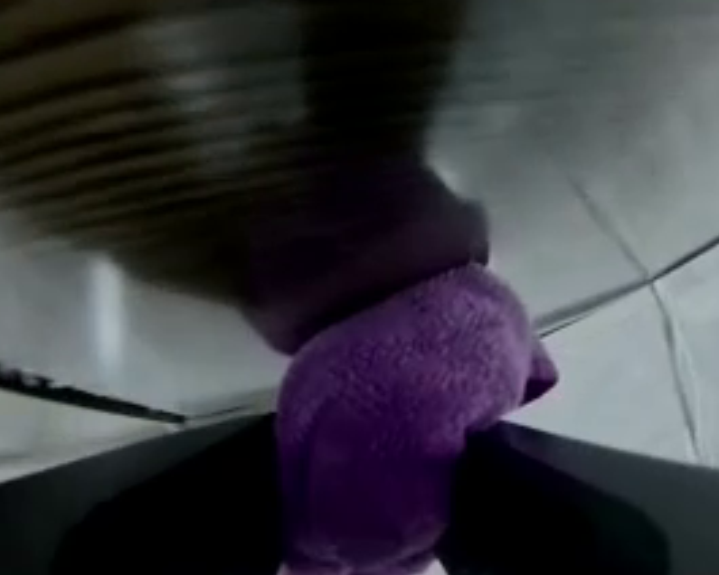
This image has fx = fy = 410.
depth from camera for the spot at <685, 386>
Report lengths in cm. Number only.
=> 51.9
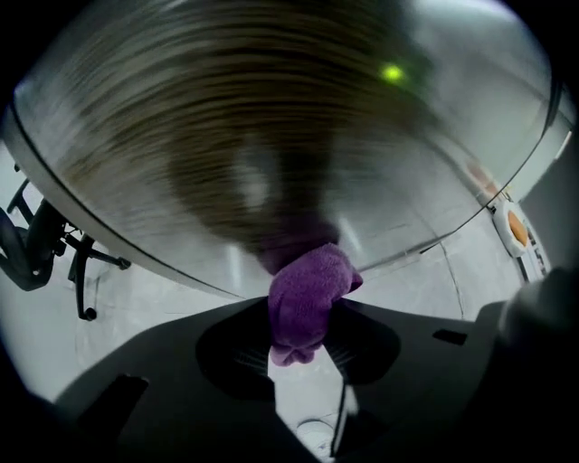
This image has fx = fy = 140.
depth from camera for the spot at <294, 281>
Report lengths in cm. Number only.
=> 7.6
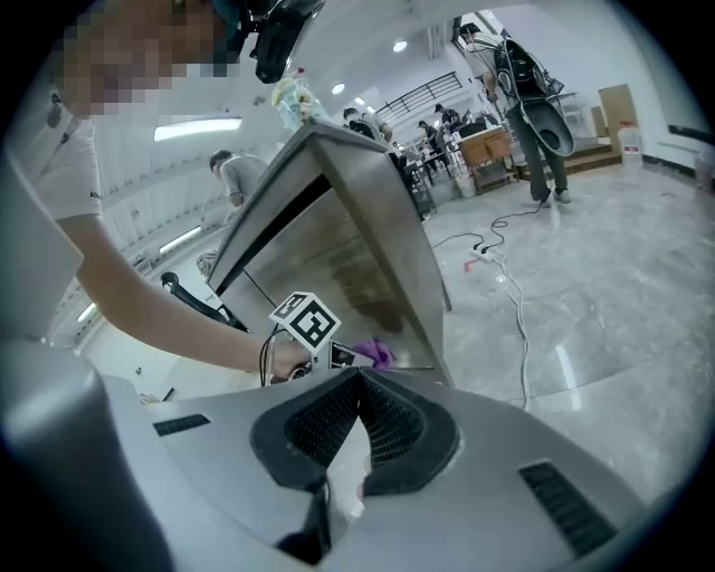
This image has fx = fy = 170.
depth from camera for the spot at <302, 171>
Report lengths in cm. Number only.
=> 20.8
